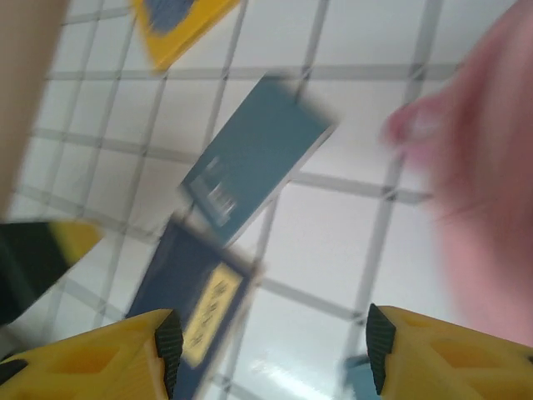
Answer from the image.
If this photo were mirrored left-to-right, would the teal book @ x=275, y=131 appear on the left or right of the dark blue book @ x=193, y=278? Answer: left
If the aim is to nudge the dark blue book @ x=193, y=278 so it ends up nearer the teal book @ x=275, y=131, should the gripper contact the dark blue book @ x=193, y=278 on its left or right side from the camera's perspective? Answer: left
